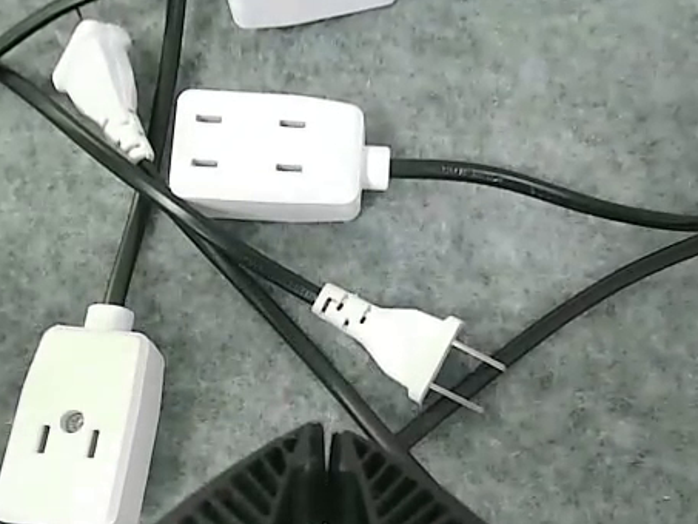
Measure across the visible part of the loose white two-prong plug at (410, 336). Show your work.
Actual size ≈ 1.9 cm
Endpoints: (381, 370), (430, 315)
Size in pixels = √((430 − 381)² + (370 − 315)²) = 74 px
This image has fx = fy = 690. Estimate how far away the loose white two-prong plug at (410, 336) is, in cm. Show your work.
Distance = focal length × actual size / size in pixels = 690 × 1.9 / 74 = 17.7 cm
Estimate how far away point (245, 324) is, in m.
0.193
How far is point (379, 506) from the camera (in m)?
0.109
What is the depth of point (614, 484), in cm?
18.5
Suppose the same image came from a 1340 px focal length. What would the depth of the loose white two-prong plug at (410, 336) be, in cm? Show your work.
Distance = focal length × actual size / size in pixels = 1340 × 1.9 / 74 = 34.4 cm
